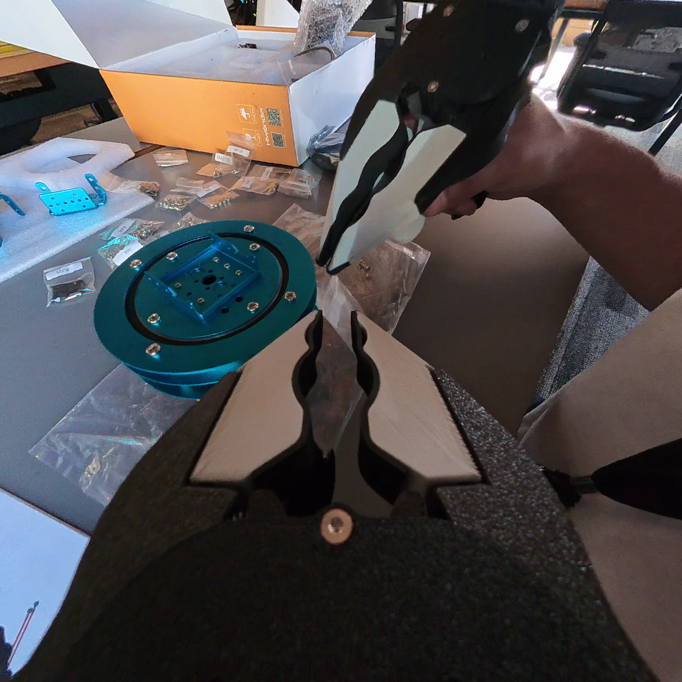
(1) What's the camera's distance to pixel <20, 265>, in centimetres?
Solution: It's 28.0 centimetres away.
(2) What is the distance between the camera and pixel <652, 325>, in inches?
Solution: 6.6 inches.
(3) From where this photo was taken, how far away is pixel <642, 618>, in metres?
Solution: About 0.117 metres from the camera.
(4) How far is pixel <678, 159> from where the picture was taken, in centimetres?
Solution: It's about 201.4 centimetres away.
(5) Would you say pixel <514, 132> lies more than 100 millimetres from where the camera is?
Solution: Yes.
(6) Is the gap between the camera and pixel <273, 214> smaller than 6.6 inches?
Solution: No.
